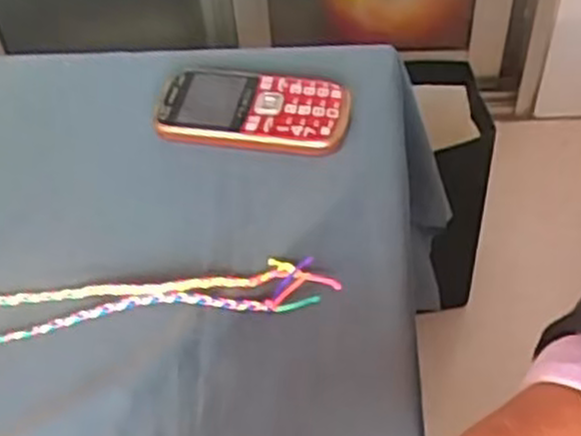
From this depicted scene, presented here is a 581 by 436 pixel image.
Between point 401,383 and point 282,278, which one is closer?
point 401,383

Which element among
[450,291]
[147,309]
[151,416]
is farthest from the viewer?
[450,291]

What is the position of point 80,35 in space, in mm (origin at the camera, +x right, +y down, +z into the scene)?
(-308, -263, 1200)

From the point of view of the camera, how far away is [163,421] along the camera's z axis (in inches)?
15.61

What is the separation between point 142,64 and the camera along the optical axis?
0.612 m

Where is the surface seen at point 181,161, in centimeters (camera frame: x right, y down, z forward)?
(-7.3, -3.6, 53.6)

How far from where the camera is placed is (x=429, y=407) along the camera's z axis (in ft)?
3.087

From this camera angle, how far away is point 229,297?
0.444 m

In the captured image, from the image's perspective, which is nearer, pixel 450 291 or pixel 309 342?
pixel 309 342

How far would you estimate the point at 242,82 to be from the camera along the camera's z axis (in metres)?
0.564

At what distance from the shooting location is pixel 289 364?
413mm

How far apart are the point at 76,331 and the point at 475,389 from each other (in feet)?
2.078

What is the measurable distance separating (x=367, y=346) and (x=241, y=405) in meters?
0.074

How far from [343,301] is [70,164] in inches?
8.88

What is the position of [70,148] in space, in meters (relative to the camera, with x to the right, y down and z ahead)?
(-0.151, -0.045, 0.551)

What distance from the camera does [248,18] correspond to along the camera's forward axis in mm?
1195

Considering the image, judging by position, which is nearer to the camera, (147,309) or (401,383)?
(401,383)

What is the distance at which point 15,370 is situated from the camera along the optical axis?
0.425 metres

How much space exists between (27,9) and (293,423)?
94.3 cm

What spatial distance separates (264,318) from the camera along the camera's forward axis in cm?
43.2

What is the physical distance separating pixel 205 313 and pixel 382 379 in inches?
4.24

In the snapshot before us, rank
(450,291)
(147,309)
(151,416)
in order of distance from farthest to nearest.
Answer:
(450,291) > (147,309) > (151,416)

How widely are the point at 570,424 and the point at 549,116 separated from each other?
1.038 m
